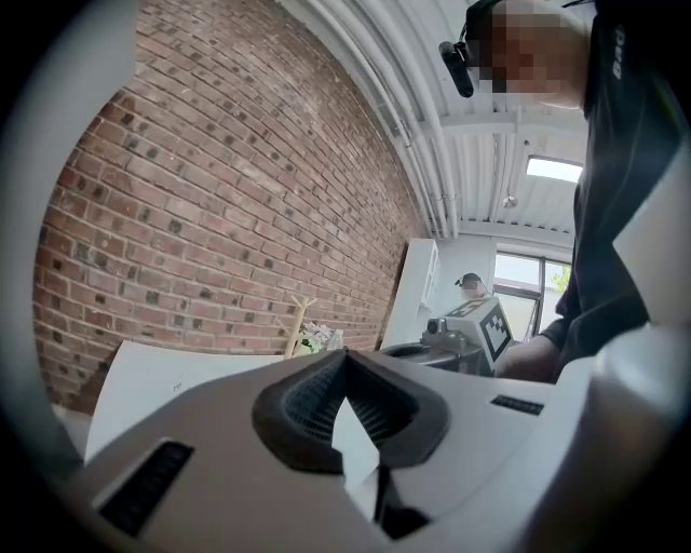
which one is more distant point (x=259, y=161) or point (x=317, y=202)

point (x=317, y=202)

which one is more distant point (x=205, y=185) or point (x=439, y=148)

point (x=439, y=148)

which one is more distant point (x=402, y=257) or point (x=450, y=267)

point (x=450, y=267)

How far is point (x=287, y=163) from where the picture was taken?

about 24.2 in

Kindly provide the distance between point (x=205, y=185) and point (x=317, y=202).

about 19.9 in

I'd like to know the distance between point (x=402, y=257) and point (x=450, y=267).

about 54.6 in

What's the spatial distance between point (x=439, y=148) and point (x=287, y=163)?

about 54.5 in

